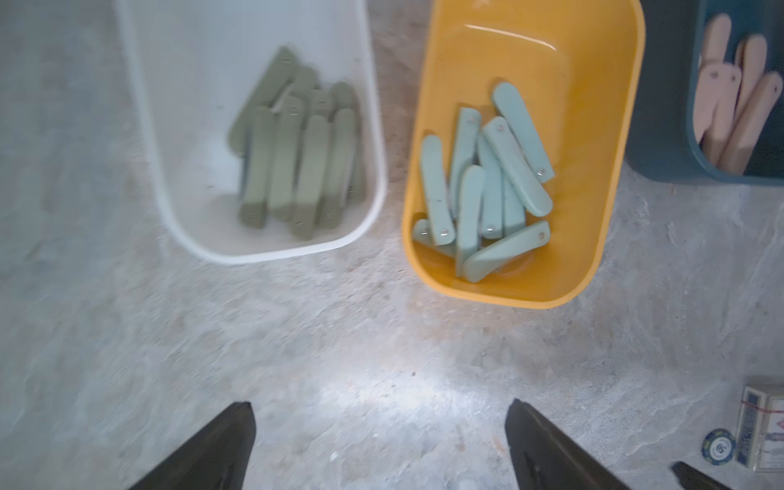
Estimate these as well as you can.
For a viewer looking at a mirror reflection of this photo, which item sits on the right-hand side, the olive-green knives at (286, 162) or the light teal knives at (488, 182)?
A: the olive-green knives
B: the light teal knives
A
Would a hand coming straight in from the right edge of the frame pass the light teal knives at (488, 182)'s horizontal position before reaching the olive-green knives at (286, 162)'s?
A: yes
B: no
A
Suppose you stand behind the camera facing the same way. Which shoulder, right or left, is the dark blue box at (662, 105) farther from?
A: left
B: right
A
